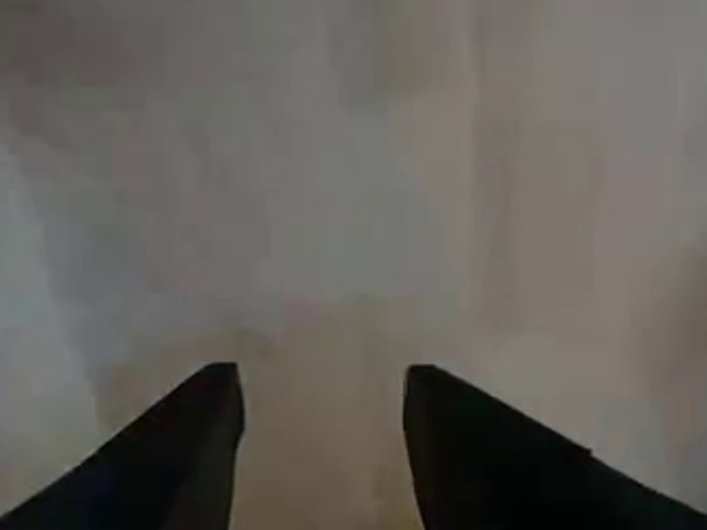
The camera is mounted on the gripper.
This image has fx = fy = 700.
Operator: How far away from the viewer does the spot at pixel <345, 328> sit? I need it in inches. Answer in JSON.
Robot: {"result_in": 9.2}
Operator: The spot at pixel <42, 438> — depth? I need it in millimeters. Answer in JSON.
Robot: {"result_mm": 195}
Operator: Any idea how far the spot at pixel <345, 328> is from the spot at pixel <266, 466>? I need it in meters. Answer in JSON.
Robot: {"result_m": 0.058}
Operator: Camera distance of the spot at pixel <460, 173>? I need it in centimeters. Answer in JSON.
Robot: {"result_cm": 22.8}
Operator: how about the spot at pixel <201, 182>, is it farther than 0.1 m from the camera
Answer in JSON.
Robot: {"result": true}
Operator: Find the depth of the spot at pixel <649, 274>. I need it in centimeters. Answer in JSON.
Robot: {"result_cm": 30.0}
